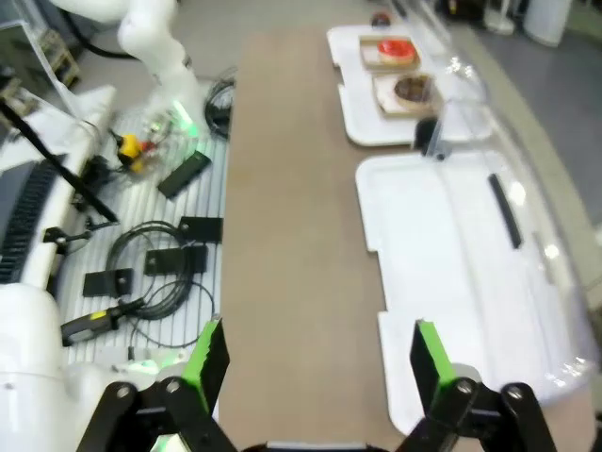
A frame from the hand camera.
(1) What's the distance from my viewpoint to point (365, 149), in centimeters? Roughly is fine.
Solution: 65 cm
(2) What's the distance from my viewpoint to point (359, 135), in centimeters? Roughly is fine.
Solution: 64 cm
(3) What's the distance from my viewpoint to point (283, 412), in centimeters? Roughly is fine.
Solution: 43 cm
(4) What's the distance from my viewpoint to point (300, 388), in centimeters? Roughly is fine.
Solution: 45 cm
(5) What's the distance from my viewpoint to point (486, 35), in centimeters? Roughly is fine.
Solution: 237 cm
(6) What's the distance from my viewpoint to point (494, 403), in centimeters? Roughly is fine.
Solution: 8 cm
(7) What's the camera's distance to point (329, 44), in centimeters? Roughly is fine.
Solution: 84 cm
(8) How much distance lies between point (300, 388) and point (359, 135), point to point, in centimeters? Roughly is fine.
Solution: 46 cm
